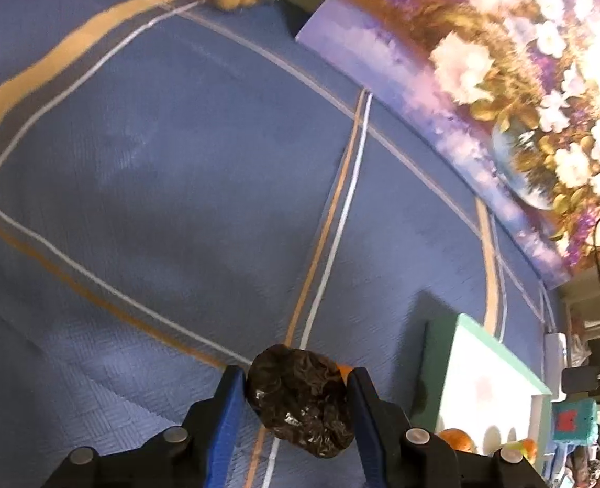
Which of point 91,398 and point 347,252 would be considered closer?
point 91,398

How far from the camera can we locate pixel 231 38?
0.233 m

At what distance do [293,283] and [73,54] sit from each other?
21.8 centimetres

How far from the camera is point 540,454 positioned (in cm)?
26.4

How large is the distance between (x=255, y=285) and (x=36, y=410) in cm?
12.7

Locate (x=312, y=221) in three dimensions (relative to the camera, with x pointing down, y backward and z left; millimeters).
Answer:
(-14, -203, -8)

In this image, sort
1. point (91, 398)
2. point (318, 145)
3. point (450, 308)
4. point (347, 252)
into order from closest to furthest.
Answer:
point (91, 398) < point (347, 252) < point (318, 145) < point (450, 308)

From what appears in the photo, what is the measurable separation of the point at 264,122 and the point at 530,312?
44.0 centimetres

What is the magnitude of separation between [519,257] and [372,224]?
0.341 meters

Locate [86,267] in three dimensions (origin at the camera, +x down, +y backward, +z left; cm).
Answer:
(0.8, -12.3, 9.8)

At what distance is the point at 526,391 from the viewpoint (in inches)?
12.25

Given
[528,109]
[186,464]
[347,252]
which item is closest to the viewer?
[186,464]

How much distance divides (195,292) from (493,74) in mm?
350

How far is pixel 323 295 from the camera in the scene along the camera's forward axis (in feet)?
0.619

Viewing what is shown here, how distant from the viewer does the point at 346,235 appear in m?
0.215

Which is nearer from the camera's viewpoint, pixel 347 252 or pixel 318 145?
pixel 347 252

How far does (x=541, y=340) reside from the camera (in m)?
0.391

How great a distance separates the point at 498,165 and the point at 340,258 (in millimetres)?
282

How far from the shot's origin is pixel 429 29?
24.9cm

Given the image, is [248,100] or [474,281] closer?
[248,100]

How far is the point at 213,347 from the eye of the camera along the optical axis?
0.144m

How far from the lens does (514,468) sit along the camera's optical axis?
0.052 meters

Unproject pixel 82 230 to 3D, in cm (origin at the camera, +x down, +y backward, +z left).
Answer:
(-1.0, -12.8, 10.3)
